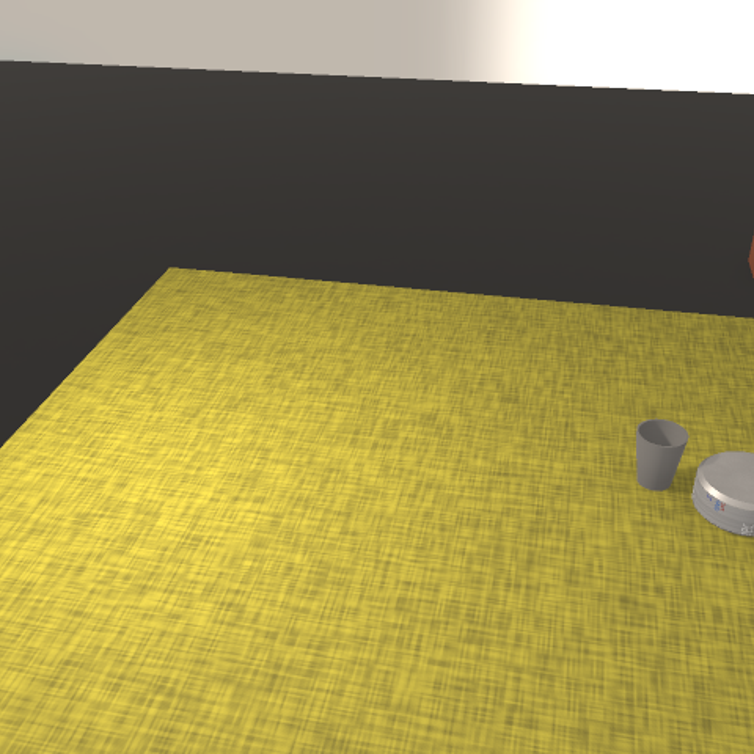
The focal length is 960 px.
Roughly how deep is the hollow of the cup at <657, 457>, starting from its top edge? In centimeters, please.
5.1
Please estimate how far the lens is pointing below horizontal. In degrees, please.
31
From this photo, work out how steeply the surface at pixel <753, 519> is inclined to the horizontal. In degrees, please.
89
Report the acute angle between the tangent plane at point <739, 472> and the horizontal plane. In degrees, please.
0
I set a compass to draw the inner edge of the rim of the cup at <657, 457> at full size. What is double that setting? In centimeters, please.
4.2
